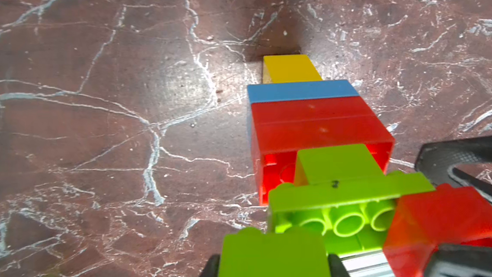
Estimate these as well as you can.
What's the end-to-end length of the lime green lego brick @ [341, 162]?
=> 3.3 cm
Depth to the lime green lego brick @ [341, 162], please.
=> 12.0 cm
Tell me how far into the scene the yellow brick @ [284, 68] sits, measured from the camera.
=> 19.3 cm
